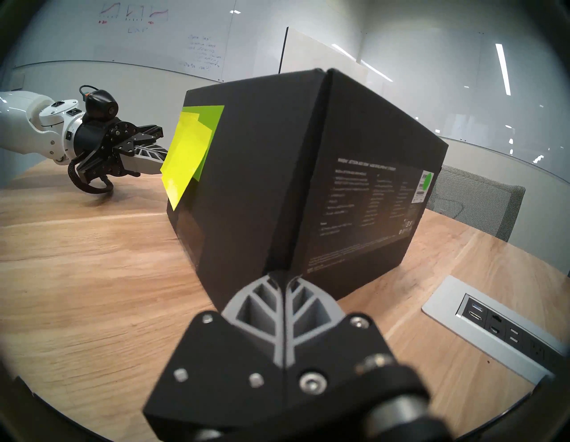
Prompt: Measured from the camera, is point column 399, row 294 farther than point column 442, row 391?
A) No B) Yes
Response: B

Prompt: Point column 168, row 262 is how far from the camera?
A) 0.19 m B) 0.40 m
Response: A

Prompt: Is it point column 257, row 230 or point column 350, row 59 that's closer to the camera?
A) point column 350, row 59 B) point column 257, row 230
Response: B

Prompt: Please tell me the depth of point column 198, row 62 as seen from the camera.
A) 3.53 m B) 1.63 m
Response: B

Prompt: Estimate depth: point column 145, row 77.
A) 0.85 m B) 0.49 m C) 2.49 m D) 1.45 m
Response: D

Prompt: I'd like to know the distance between point column 257, row 230 and point column 168, row 262.
A) 0.12 m B) 0.21 m C) 0.04 m D) 0.07 m
Response: A

